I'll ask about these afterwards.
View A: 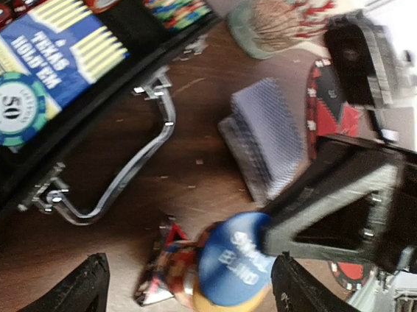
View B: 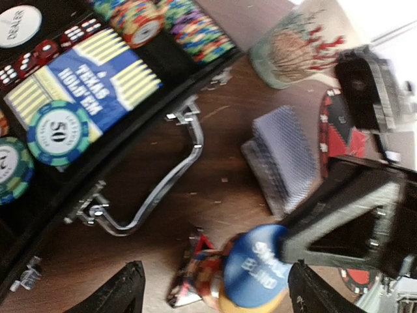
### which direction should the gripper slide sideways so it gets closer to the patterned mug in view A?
right

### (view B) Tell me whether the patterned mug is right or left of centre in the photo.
right

